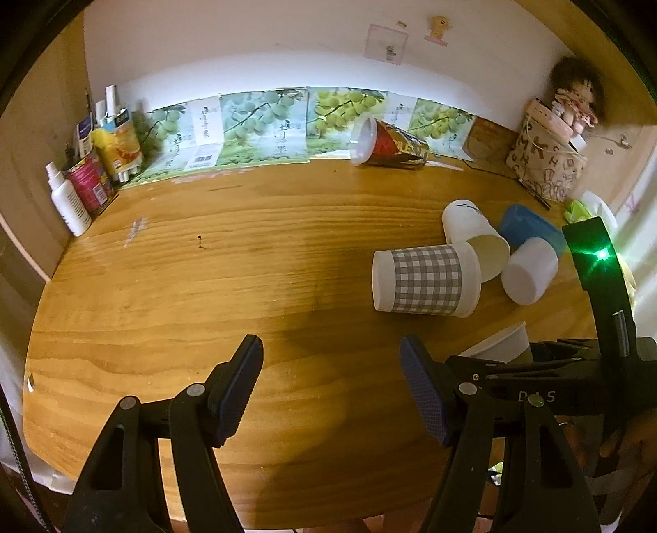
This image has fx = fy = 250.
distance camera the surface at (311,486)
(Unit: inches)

5.3 inches

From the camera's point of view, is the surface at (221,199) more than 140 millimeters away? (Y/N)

Y

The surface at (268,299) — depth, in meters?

0.223 meters

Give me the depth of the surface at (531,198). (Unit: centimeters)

41.8 centimeters

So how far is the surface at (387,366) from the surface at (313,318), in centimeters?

7.5 centimeters

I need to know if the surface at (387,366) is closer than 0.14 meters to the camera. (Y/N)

N

